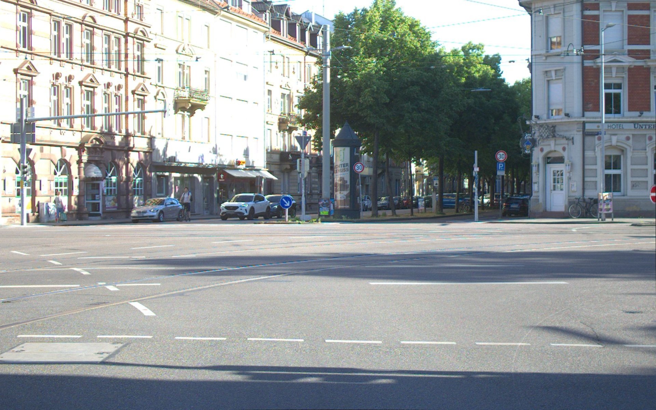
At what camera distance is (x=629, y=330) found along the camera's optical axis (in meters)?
12.1

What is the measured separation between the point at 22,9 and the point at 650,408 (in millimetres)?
56436

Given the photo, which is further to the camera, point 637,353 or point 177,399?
point 637,353

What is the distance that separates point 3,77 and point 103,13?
1141cm

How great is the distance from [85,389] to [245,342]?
2.71 m

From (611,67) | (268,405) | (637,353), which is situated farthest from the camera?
(611,67)

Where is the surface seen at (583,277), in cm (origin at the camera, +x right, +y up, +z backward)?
(407, -120, -1847)

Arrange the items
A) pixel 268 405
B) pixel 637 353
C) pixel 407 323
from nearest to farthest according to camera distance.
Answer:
pixel 268 405 → pixel 637 353 → pixel 407 323

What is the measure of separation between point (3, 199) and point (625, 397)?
5335 centimetres

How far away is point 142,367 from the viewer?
29.9 feet

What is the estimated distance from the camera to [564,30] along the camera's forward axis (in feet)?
193

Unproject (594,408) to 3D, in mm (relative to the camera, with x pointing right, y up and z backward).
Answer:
(1841, -1411, -8029)

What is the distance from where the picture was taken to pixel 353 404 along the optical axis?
7934 mm

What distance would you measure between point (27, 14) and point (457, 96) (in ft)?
81.3

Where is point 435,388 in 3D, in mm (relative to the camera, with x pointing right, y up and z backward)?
(797, -1361, -8526)

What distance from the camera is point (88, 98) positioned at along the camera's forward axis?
67.6 metres

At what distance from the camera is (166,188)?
77.3 m

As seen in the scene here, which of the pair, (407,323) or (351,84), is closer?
(407,323)

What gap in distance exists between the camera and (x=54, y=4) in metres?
63.6

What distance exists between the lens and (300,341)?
1088 centimetres

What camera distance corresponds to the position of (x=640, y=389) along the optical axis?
8772 millimetres

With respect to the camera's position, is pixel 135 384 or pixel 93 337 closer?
pixel 135 384

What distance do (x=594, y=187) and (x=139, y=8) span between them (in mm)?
31786
